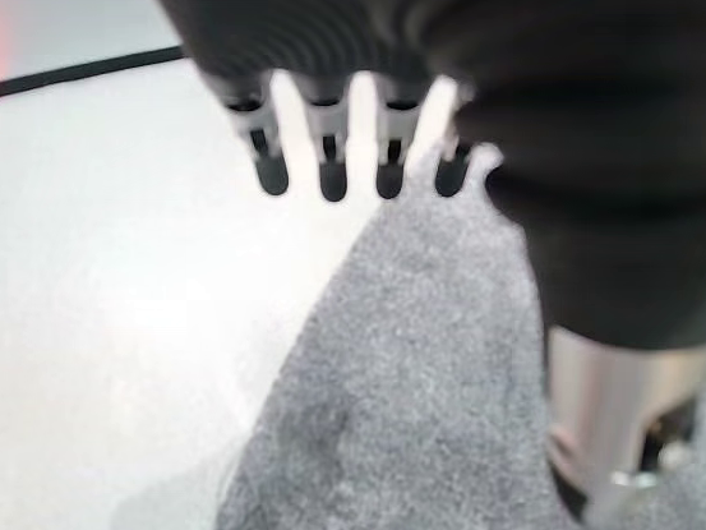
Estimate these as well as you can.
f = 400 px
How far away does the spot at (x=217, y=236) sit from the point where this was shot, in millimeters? The z-distance from the camera to the spot at (x=217, y=236) is 694 millimeters.
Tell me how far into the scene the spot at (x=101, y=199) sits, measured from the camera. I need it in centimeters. The camera is separated from the spot at (x=101, y=199) by 74.2 centimeters.
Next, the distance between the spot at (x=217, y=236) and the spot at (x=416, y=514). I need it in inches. Going straight from the spot at (x=217, y=236) to the spot at (x=416, y=514) covers 20.8 inches.
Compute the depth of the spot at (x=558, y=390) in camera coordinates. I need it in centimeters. From the viewpoint of this photo, the spot at (x=558, y=390) is 10.3 centimeters away.
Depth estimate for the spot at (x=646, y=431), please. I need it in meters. The range from the camera to the spot at (x=646, y=431) is 0.092 meters.
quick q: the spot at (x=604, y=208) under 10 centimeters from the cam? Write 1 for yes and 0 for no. 1
